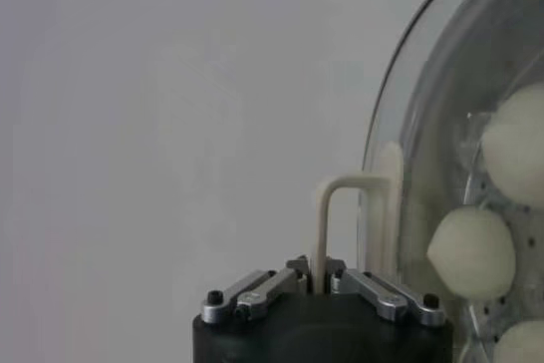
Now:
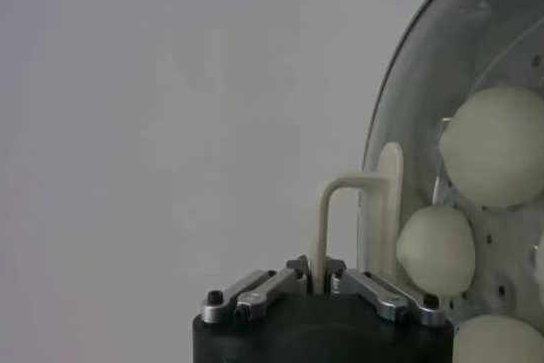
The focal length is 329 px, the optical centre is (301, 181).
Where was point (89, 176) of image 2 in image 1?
[111, 176]
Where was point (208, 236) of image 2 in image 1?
[229, 238]
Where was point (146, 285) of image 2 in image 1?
[167, 287]
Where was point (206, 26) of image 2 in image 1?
[229, 26]
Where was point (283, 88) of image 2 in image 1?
[305, 88]
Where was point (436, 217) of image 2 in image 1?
[471, 219]
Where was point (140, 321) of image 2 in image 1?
[161, 323]
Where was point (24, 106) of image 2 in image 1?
[49, 106]
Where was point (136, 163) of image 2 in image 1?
[157, 163]
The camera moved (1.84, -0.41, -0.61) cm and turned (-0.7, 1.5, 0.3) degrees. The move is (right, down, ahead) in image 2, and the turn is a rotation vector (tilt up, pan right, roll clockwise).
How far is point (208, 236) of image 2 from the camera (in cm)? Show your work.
Match in image 1: (229, 238)
Lens distortion: small
Without the rotation = (229, 238) rotated by (0.7, -1.5, -0.3) degrees = (220, 235)
Shift in x = 220 - 208 = 12 px
Pixels from centre = 220 - 301 = -81 px
Depth = (focal length × move right - pixels from centre × move ahead) / shift = (329 × 1.84 - (-81) × (-0.61)) / 12 = (605.36 - 49.41) / 12 = 555.95 / 12 = 46.3 cm
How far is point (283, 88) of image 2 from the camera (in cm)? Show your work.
Match in image 1: (305, 88)
Lens distortion: small
Without the rotation = (305, 88) rotated by (0.7, -1.5, -0.3) degrees = (296, 84)
Shift in x = 296 - 283 = 13 px
Pixels from centre = 296 - 301 = -5 px
Depth = (focal length × move right - pixels from centre × move ahead) / shift = (329 × 1.84 - (-5) × (-0.61)) / 13 = (605.36 - 3.05) / 13 = 602.31 / 13 = 46.3 cm
